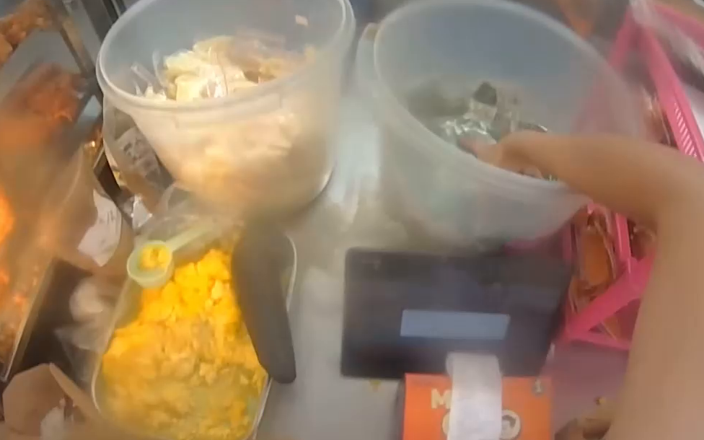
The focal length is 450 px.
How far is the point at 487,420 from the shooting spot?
0.397 metres

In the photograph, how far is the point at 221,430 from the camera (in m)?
0.455

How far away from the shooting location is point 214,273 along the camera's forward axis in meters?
0.501

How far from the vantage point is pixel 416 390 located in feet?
1.457

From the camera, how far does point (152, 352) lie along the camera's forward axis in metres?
0.484

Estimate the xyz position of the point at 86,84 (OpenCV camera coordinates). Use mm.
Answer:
(-343, -192, 498)

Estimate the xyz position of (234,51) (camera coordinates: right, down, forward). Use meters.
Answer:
(-0.165, -0.254, 0.611)

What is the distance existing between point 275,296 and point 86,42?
1.367 ft

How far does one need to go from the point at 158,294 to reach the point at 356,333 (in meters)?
0.246

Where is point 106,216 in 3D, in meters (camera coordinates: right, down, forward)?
(-0.287, -0.009, 0.467)

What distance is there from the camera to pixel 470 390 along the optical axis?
423 millimetres

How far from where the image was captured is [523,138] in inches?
15.41

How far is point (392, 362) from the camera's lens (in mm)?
490

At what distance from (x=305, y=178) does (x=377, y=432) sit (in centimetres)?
34.0

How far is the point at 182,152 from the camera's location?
0.510 m
